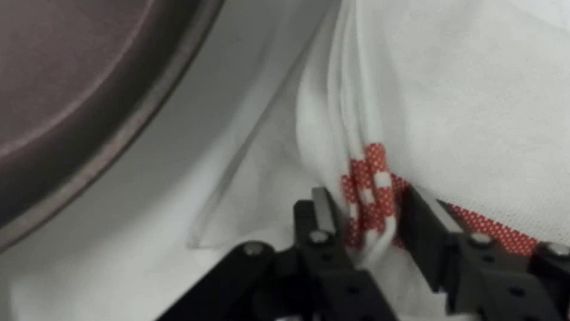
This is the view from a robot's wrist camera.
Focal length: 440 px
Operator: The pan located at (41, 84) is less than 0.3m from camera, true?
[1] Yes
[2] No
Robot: 1
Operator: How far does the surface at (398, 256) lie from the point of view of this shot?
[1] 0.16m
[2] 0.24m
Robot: 1
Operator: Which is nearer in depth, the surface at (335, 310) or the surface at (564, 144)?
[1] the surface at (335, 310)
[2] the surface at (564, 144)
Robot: 1
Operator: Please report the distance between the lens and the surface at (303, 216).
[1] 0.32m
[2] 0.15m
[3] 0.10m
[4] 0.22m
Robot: 2
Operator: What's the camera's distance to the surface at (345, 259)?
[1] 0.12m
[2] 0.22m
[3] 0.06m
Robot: 1
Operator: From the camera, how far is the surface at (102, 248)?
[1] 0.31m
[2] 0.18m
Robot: 2
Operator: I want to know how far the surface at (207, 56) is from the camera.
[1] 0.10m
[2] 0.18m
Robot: 2
